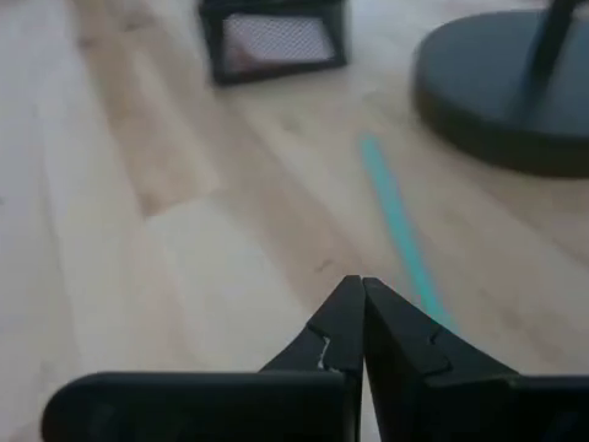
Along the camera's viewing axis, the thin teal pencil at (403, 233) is 0.183 m out.
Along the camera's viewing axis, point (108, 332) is 0.171 m out.
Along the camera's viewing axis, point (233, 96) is 0.288 m out.
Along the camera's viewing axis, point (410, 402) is 0.062 m out.
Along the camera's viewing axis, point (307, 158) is 0.230 m out.
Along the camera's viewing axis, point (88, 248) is 0.206 m out.
